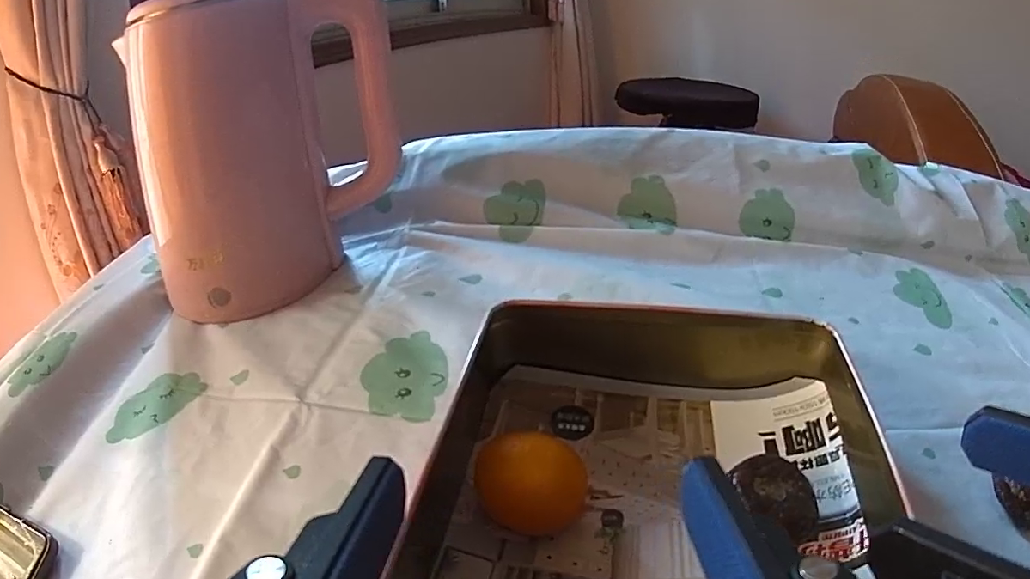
[request] Set down on a tray, which would leave less free space on it, the pink kettle or the orange at (x=529, y=482)?
[reply] the pink kettle
[request] In the camera image, is it false that the pink kettle isn't on the dark round fruit at (x=770, y=488)'s left?
[reply] yes
[request] To slide the pink kettle horizontally in the image until it touches the orange at (x=529, y=482), which way does the pink kettle move, right or left?
[reply] right
[request] Told to pick the object farther right in the photo, which should the robot choose: the dark round fruit at (x=770, y=488) or the orange at (x=529, y=482)?
[reply] the dark round fruit
[request] If you resized a life-size image of the orange at (x=529, y=482) to match the actual dimensions of the pink kettle, would you be enlarging it?
[reply] yes
[request] If the pink kettle and the orange at (x=529, y=482) were towed in a line straight toward the camera, would the pink kettle be in front?
[reply] no
